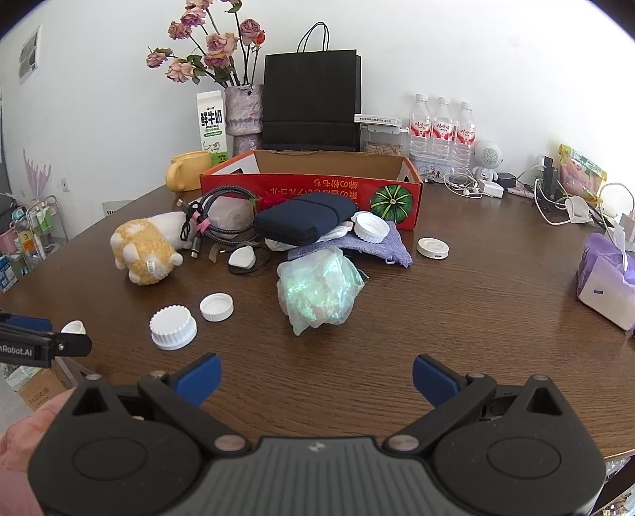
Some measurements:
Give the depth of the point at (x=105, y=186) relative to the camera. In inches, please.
approximately 43 inches

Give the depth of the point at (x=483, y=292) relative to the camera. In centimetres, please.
approximately 28 centimetres

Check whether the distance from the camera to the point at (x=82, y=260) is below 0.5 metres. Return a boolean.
true

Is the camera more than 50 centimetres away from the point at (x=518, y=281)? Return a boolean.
false

